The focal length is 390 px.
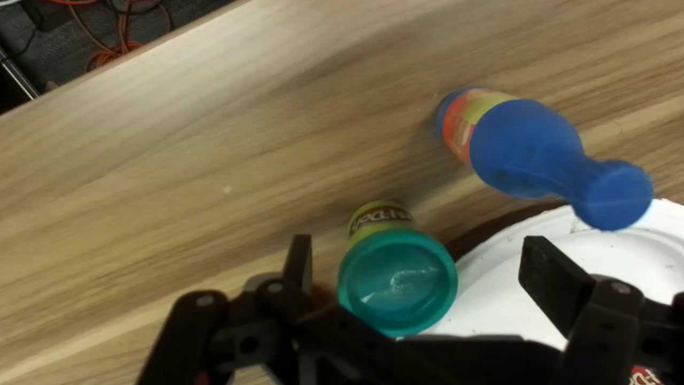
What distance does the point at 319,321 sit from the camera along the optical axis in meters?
0.092

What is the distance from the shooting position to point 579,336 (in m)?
0.088

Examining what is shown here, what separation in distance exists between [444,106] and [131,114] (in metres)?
0.149

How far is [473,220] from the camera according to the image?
21.5 centimetres

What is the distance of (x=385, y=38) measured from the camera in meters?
0.179

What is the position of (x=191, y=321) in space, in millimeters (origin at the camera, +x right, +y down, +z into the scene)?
(-38, 32, 98)

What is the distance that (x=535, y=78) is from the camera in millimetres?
189

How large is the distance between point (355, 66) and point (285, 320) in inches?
4.95

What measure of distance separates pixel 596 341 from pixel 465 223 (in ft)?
0.431

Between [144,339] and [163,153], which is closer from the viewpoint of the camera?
[163,153]

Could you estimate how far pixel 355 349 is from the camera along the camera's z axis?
3.29 inches

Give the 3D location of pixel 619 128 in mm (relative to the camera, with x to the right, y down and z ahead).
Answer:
(140, -34, 200)

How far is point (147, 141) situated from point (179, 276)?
0.077m

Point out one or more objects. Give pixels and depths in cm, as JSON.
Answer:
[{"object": "green teal-lidded plastic tub", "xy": [397, 275], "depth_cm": 16.4}]

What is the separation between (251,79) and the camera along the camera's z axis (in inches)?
7.21

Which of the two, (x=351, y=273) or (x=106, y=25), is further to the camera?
(x=106, y=25)

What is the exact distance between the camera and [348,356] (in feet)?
0.268

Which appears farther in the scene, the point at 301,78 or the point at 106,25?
the point at 106,25
